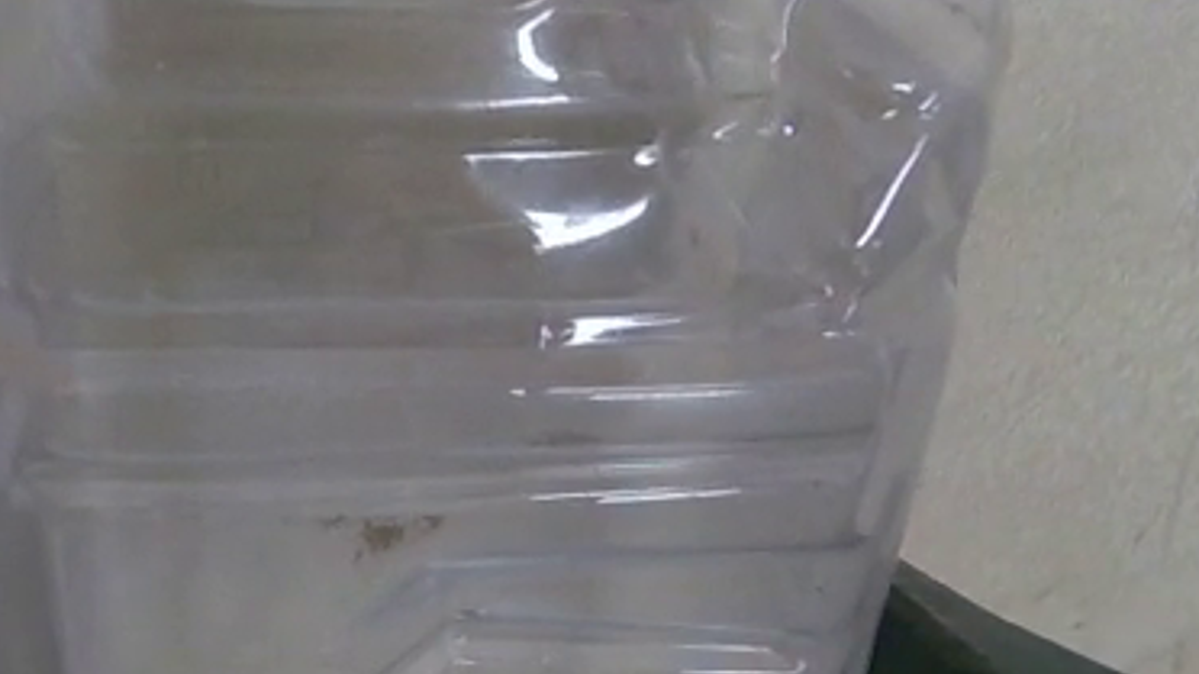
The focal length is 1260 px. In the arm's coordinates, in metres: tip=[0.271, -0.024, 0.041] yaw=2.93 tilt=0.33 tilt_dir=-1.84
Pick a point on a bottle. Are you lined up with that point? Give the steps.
Bottle: at (430, 159)
Going straight down, the gripper lands at: (412, 530)
Gap right in the image ≈ 0.002 m
Gap up in the image ≈ 0.059 m
Image right, in the arm's axes = (cos(yaw), sin(yaw)) = (cos(2.93), sin(2.93)) = (-0.978, 0.210)
Image up, in the arm's axes = (-sin(yaw), cos(yaw)) = (-0.210, -0.978)
Move = gap right × image right + gap up × image up = 0.002 × (-0.978, 0.210) + 0.059 × (-0.210, -0.978) = (-0.014, -0.057) m
Target = tip + move = (0.271, -0.024) + (-0.014, -0.057) = (0.257, -0.081) m
Distance to move = √((-0.014)² + (-0.057)²) = 0.059 m
Lined up (within 0.02 m)? 0.059 ≥ 0.02, so no
